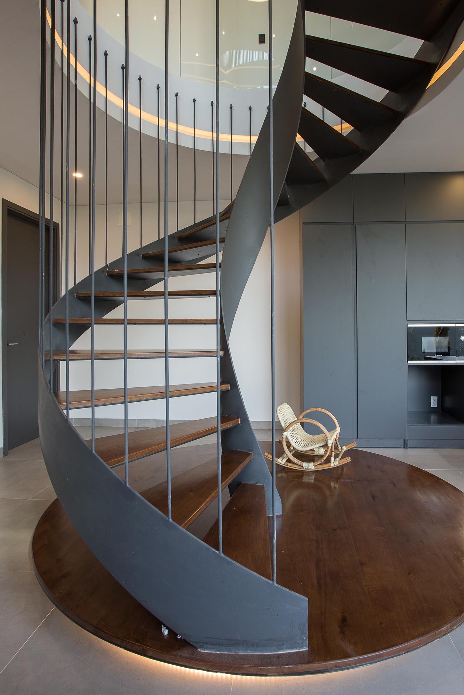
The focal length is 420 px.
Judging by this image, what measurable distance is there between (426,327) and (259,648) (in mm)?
3372

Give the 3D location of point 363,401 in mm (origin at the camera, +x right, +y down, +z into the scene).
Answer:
(1272, 514, 4061)

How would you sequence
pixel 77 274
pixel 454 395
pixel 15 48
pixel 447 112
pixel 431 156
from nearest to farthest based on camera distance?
pixel 15 48
pixel 447 112
pixel 431 156
pixel 454 395
pixel 77 274

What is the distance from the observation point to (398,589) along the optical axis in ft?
5.22

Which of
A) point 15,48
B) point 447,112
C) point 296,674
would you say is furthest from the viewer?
point 447,112

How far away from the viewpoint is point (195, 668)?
1.34 meters

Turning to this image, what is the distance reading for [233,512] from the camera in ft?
6.83

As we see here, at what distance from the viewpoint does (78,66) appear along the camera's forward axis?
2696 mm

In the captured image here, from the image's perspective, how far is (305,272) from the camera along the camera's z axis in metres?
4.08

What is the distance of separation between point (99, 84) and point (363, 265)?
2650 millimetres

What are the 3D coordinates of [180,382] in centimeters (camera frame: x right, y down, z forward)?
(-62, 42, 516)

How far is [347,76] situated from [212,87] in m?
1.12

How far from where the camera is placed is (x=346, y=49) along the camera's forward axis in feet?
6.36

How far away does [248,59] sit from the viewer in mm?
3761

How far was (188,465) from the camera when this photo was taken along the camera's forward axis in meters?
2.70

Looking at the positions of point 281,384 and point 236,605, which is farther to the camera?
point 281,384

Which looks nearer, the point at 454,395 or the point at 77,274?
the point at 454,395

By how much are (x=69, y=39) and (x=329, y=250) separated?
2.83 metres

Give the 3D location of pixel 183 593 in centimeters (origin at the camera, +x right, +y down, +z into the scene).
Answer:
(-15, 78, 139)

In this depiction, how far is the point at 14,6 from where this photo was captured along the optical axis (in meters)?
1.98

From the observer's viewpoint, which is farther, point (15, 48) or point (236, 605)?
point (15, 48)

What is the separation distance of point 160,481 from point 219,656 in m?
1.13

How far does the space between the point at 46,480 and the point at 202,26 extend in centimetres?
415
